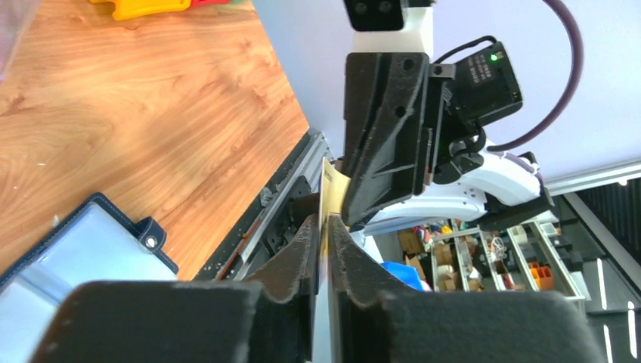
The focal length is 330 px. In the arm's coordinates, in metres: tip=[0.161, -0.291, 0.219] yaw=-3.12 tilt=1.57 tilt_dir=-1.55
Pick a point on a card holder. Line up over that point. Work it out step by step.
Card holder: at (99, 247)
Spot straight below the gripper: (62, 298)
Gap right in the picture ≈ 0.001 m
Gap up in the picture ≈ 0.037 m
Picture right, in the arm's axes = (cos(yaw), sin(yaw)) = (cos(-3.12), sin(-3.12)) = (-1.000, -0.022)
Picture up, in the arm's axes = (-sin(yaw), cos(yaw)) = (0.022, -1.000)
Move = gap right · picture right + gap up · picture up = 0.001 · (-1.000, -0.022) + 0.037 · (0.022, -1.000) = (0.000, -0.037) m
Target = tip + move = (0.161, -0.291) + (0.000, -0.037) = (0.161, -0.328) m
Distance to move = √(0.000² + (-0.037)²) = 0.037 m
Lined up already (within 0.02 m)? 0.037 ≥ 0.02, so no
